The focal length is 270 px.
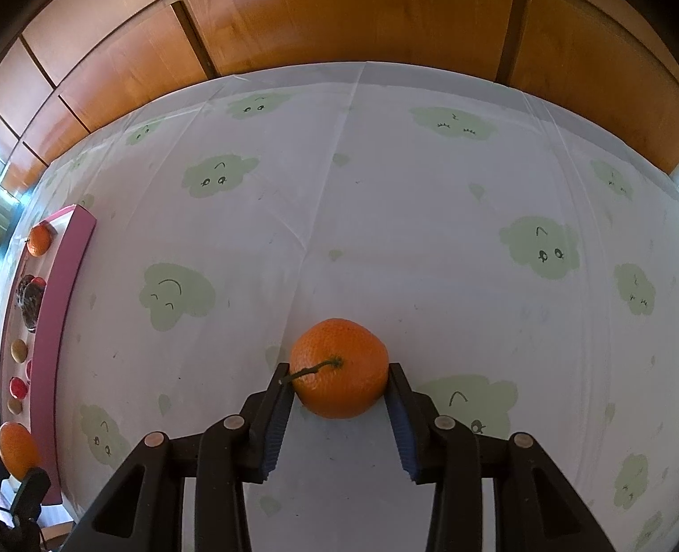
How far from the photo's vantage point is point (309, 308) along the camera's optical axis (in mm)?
138

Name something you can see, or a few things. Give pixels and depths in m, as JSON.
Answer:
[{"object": "mandarin", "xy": [340, 374], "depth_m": 0.094}]

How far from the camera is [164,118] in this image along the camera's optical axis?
0.246 metres

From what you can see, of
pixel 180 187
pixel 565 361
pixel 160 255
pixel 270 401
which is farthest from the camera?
pixel 180 187

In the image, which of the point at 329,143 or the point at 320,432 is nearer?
the point at 320,432

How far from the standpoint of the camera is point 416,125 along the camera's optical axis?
184 millimetres

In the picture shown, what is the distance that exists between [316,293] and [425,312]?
56 mm

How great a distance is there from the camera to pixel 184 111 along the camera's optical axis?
0.794 feet

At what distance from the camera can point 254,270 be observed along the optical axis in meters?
0.150

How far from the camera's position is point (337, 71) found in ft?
0.753

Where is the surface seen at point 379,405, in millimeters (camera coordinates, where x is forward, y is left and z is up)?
(116, -19, -60)

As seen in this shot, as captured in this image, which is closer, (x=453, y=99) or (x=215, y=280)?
(x=215, y=280)

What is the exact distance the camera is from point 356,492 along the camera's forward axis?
0.327ft

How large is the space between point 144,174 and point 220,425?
25.2 cm

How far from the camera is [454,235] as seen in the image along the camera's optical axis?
146 mm

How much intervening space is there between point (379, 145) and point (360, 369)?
0.152 metres

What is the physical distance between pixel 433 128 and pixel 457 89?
85 mm

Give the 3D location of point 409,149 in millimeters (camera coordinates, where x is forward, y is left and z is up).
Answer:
(174, -49, 89)
